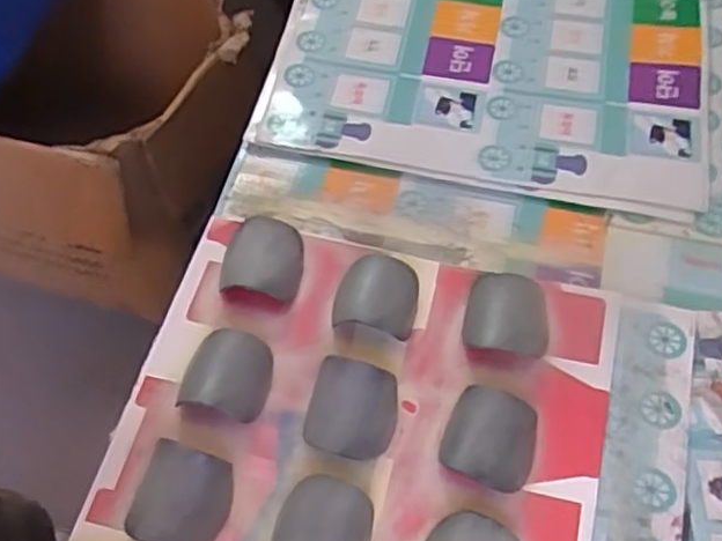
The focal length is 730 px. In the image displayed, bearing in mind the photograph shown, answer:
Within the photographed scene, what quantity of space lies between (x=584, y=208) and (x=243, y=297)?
41.3cm

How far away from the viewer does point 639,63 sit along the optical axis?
39.70 inches

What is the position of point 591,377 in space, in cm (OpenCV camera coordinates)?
(23.3, 11.0, 74.3)

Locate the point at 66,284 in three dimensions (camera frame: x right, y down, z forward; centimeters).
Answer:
(-63.7, 3.4, 157.1)

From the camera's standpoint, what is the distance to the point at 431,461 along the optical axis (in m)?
0.691

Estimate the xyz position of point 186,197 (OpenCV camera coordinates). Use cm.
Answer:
(-33.8, -13.7, 142.8)

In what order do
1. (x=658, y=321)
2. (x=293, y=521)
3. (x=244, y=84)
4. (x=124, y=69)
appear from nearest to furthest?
(x=293, y=521)
(x=658, y=321)
(x=244, y=84)
(x=124, y=69)

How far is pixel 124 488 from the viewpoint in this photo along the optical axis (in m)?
0.677

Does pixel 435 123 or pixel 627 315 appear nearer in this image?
pixel 627 315

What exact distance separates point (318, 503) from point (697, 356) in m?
0.424

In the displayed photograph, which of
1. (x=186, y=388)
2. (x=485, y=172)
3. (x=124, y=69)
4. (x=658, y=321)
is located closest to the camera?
(x=186, y=388)

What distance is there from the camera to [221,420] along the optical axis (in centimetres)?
71.2

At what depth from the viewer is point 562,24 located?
41.55 inches

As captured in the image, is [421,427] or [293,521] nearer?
[293,521]

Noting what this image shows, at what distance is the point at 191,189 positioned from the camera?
1424 mm

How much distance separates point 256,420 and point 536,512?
280mm

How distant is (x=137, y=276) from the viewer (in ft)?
5.004

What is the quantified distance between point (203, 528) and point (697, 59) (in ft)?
2.856

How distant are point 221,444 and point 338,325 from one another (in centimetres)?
17.0

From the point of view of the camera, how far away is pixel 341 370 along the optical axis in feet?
2.283

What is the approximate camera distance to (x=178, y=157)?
140.4 cm

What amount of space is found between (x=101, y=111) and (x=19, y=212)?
33.4cm
